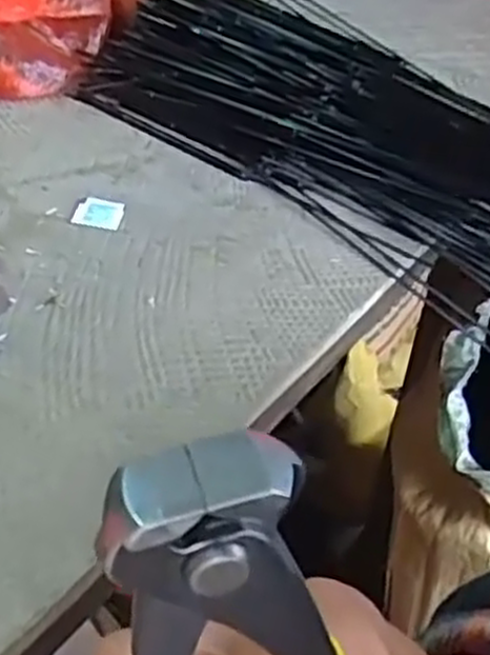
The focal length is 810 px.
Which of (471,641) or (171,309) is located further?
(171,309)

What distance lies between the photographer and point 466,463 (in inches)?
23.26

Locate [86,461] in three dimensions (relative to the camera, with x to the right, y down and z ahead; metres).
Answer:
(-0.084, 0.070, 0.426)

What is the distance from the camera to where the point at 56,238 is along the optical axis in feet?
1.930

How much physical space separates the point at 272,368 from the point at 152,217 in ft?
0.603

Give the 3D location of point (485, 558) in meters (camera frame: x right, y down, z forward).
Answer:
(0.194, 0.187, 0.698)

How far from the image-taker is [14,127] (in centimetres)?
72.6

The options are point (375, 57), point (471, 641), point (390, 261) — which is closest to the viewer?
point (471, 641)

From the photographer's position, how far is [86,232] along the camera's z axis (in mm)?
601

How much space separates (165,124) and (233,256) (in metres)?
0.217

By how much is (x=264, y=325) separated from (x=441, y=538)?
298mm

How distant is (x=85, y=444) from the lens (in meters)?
0.436

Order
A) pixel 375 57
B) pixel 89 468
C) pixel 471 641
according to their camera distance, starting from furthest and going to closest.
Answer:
1. pixel 375 57
2. pixel 89 468
3. pixel 471 641

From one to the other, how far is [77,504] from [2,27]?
1.780 feet

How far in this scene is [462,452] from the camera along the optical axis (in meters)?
0.594

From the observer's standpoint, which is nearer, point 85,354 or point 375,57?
point 85,354

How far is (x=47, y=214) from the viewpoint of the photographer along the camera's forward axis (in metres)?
0.615

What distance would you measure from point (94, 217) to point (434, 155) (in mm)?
287

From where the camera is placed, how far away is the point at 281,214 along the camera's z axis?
63.6cm

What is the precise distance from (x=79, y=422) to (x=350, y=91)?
41.8cm

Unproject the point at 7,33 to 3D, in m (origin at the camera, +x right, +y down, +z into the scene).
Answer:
(-0.233, -0.290, 0.765)

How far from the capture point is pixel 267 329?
1.724 feet

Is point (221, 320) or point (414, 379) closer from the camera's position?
point (221, 320)
